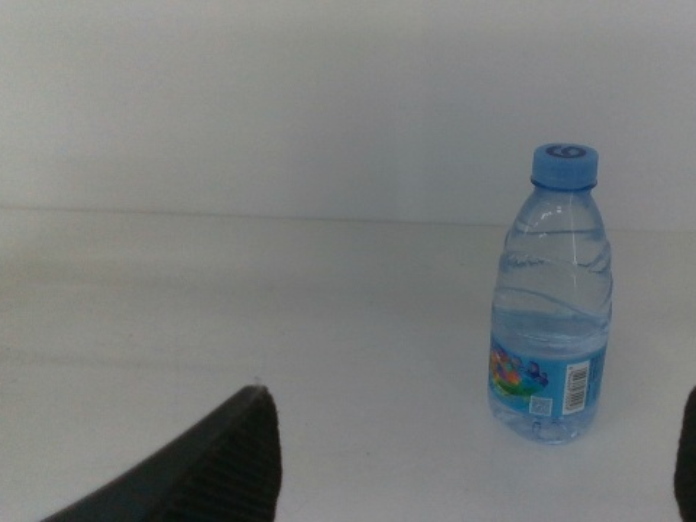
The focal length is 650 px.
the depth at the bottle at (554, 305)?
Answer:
34.2 cm
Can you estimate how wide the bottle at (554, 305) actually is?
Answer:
6.4 cm
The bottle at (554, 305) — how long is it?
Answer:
16.7 cm
